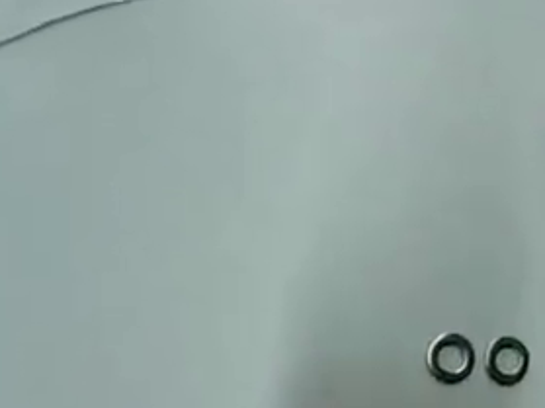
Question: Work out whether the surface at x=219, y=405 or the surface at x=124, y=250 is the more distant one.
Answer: the surface at x=124, y=250

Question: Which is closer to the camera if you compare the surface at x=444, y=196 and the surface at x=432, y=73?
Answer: the surface at x=444, y=196

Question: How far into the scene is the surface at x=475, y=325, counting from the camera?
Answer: 5.7 inches

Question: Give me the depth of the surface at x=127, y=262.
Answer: 7.2 inches

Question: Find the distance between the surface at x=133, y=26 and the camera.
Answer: 10.7 inches

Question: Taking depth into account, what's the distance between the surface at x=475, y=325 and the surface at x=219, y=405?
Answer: 4.2 inches

